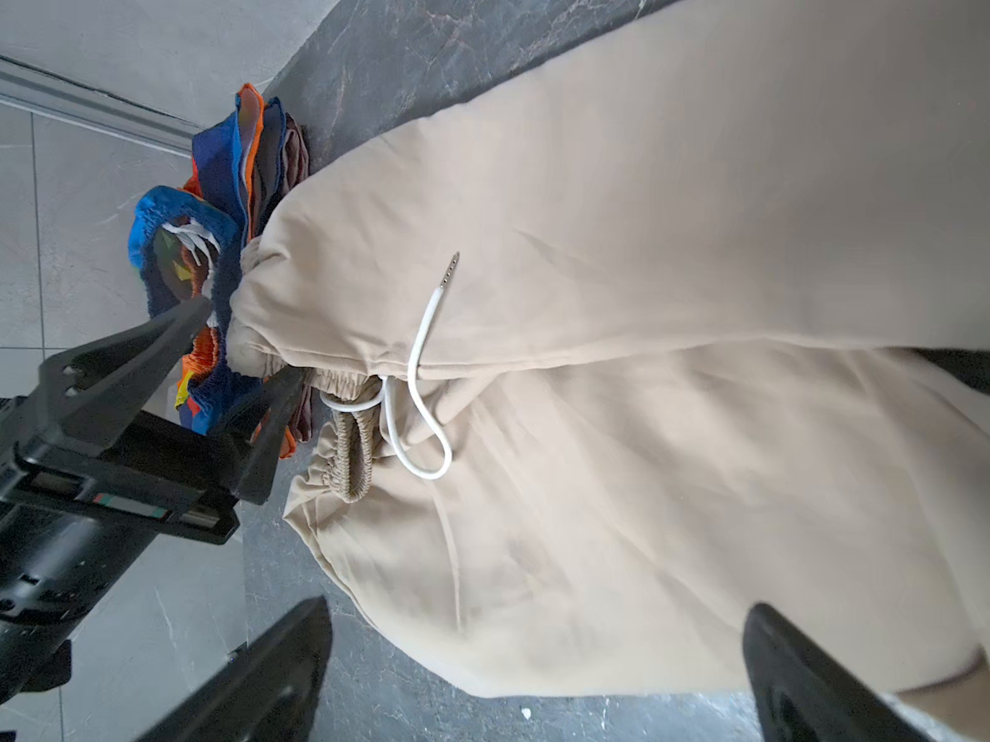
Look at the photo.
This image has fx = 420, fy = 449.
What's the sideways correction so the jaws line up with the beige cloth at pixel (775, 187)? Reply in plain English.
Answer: In the left-right direction, the beige cloth at pixel (775, 187) is displaced from the claw by 9.3 cm to the right.
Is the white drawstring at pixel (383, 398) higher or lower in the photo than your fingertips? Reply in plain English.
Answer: The white drawstring at pixel (383, 398) is higher in the photo.
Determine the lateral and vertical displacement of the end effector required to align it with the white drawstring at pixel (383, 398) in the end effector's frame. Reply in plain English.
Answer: The alignment correction needed for the white drawstring at pixel (383, 398) in the gripper frame is 10.0 cm to the left and 5.1 cm down.
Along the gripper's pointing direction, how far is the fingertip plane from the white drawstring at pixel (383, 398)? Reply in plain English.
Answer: The fingertips would come level with the white drawstring at pixel (383, 398) after a forward move of 18.7 cm.
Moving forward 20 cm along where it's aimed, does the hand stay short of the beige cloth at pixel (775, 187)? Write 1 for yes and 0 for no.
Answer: 0
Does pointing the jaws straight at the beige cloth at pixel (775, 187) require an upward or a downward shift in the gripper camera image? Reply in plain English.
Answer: In the wrist camera image, pointing straight at the beige cloth at pixel (775, 187) requires the gripper to move up.
